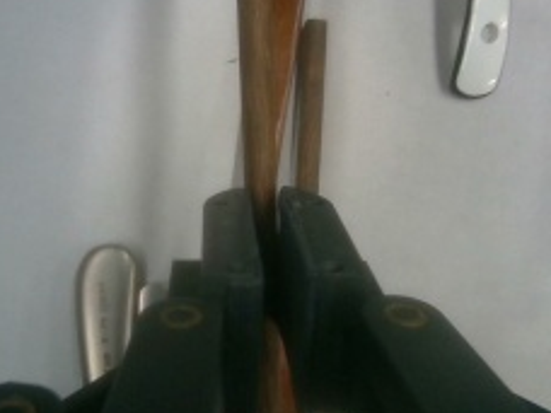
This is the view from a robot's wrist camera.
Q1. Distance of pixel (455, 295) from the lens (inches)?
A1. Maybe 7.2in.

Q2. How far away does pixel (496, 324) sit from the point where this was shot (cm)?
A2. 18.6cm from the camera.

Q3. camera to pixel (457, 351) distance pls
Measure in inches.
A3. Looks like 2.5in.

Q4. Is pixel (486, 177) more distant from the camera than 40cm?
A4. no

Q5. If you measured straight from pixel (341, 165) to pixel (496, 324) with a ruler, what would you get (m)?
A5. About 0.075m.

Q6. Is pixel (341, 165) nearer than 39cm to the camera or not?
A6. yes

